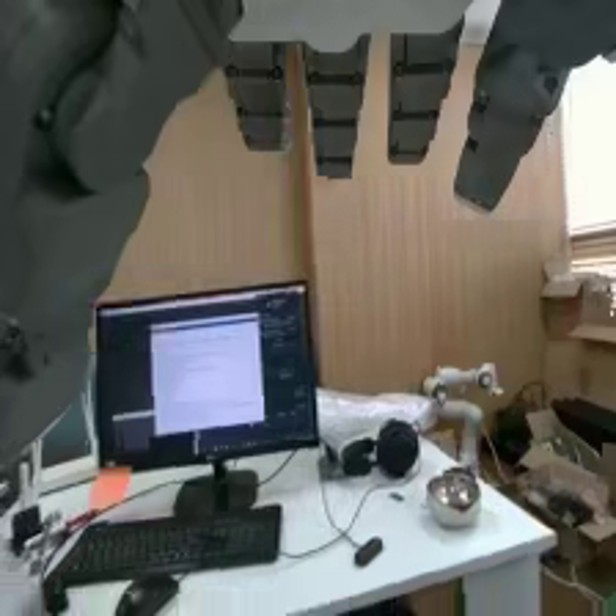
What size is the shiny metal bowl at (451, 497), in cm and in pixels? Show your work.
Physical span ~ 10.6 cm
Edge pixels: (427, 497), (479, 497)
Apparent span = 479 - 427 = 52 px
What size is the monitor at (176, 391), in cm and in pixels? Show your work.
Physical span ~ 53.7 cm
Edge pixels: (96, 400), (315, 377)
Apparent span = sqrt((315 - 96)**2 + (400 - 377)**2) = 220 px
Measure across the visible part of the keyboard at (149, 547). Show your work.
Physical span ~ 41.8 cm
Edge pixels: (67, 557), (277, 532)
Apparent span = sqrt((277 - 67)**2 + (557 - 532)**2) = 211 px
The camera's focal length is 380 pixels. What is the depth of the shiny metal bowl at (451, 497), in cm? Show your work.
Depth = focal length * physical span / apparent span = 380 * 10.6 / 52 = 77.5 cm
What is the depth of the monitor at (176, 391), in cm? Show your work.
Depth = focal length * physical span / apparent span = 380 * 53.7 / 220 = 92.8 cm
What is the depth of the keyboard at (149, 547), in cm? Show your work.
Depth = focal length * physical span / apparent span = 380 * 41.8 / 211 = 75.3 cm
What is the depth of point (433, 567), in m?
0.670
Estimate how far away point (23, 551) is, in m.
0.798
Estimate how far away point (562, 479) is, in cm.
206.0
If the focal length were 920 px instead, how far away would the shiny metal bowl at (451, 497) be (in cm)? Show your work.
Depth = focal length * physical span / apparent span = 920 * 10.6 / 52 = 187.5 cm
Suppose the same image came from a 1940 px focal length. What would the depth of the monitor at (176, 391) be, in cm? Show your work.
Depth = focal length * physical span / apparent span = 1940 * 53.7 / 220 = 473.5 cm
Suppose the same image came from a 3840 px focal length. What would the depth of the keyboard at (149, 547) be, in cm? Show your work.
Depth = focal length * physical span / apparent span = 3840 * 41.8 / 211 = 760.7 cm
